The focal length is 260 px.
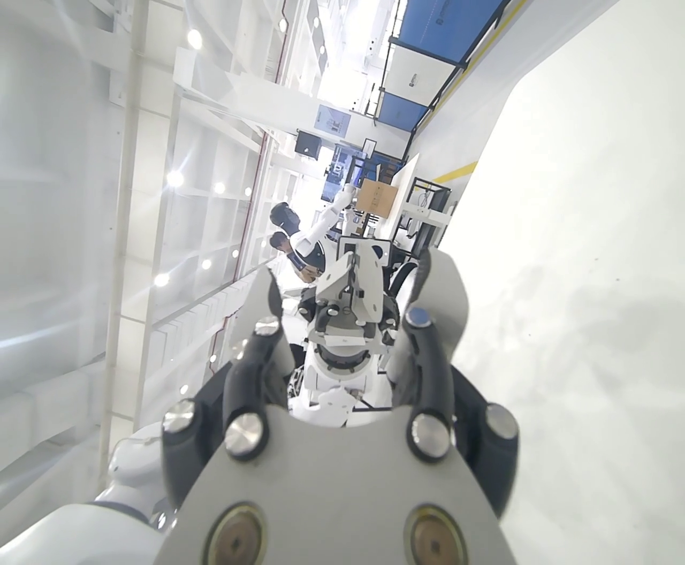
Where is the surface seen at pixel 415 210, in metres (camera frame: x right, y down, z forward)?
(0.456, -0.390, 1.588)

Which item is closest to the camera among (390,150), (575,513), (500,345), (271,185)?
(575,513)

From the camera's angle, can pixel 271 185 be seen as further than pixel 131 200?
Yes

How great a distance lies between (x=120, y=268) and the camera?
10.845ft

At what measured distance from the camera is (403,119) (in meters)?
4.713

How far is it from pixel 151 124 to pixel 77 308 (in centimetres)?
258.3

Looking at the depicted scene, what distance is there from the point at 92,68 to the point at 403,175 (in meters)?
3.592

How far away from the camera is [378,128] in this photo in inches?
194.26

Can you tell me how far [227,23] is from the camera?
3570 mm

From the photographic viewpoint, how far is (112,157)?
295.4cm

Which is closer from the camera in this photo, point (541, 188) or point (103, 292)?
point (541, 188)

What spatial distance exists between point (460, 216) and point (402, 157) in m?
5.151

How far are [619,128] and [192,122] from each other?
501.5 cm

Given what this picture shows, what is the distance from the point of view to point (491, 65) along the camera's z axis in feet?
7.533

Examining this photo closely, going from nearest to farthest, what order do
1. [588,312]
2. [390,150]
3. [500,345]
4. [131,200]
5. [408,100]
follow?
[588,312] → [500,345] → [131,200] → [408,100] → [390,150]

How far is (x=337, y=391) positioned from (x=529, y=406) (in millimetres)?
205

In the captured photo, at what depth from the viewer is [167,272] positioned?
4.133 meters

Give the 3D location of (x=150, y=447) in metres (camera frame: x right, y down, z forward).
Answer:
(-0.355, 0.319, 0.424)

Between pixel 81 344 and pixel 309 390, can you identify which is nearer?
pixel 309 390

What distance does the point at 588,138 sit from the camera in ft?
0.882

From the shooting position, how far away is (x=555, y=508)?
0.607 ft

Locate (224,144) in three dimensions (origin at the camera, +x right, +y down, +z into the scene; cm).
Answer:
(-233.5, -239.9, 455.0)

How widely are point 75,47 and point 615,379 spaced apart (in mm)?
4351
